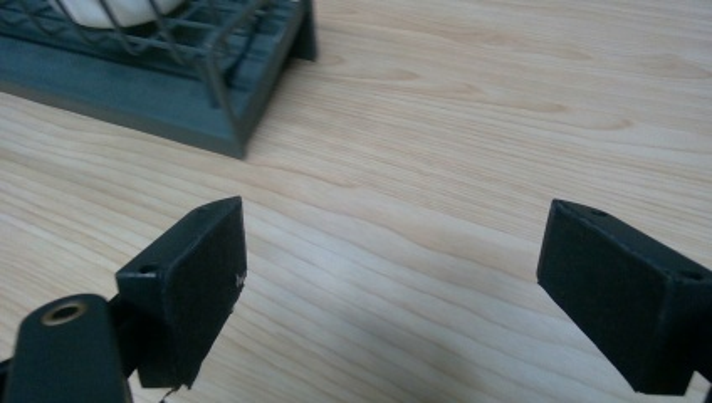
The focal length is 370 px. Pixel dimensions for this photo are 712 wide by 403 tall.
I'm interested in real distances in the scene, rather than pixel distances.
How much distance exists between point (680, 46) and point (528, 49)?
97mm

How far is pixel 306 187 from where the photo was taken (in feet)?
0.57

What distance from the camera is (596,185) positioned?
0.17 metres

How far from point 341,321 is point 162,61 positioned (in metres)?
0.17

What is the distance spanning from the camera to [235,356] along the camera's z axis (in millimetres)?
128

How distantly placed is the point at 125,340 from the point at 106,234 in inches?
4.84

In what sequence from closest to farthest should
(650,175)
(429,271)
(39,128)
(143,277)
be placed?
(143,277) → (429,271) → (650,175) → (39,128)

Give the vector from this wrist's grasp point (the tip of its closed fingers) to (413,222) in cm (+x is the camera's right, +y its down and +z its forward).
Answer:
(1.7, 0.3, 4.8)

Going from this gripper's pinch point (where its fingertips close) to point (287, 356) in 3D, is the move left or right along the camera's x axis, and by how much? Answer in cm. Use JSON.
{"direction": "left", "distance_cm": 3.3}

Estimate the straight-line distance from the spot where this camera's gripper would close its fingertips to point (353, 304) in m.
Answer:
0.04

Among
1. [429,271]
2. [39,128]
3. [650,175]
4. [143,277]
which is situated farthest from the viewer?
[39,128]

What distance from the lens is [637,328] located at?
0.07 m

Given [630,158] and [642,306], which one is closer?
[642,306]

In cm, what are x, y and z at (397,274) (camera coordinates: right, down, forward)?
(1.7, 2.9, 14.6)

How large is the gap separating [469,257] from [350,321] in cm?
5.5

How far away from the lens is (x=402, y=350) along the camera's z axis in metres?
0.13

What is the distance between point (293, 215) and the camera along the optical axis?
164 millimetres

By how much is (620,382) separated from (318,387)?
0.10 meters

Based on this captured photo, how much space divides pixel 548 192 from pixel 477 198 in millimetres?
33

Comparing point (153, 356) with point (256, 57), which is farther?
point (256, 57)

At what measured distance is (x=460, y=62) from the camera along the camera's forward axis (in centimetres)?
23.1

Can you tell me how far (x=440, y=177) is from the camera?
0.17 metres

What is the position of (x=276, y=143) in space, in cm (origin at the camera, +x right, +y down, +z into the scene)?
(-4.1, -3.0, 19.1)

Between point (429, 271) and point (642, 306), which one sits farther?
point (429, 271)

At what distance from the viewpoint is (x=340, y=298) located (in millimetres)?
140

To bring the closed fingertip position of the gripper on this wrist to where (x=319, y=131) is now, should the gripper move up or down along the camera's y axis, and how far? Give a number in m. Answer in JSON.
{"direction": "up", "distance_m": 0.044}

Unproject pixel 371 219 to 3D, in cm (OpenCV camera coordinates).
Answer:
(0.7, 0.8, 16.1)
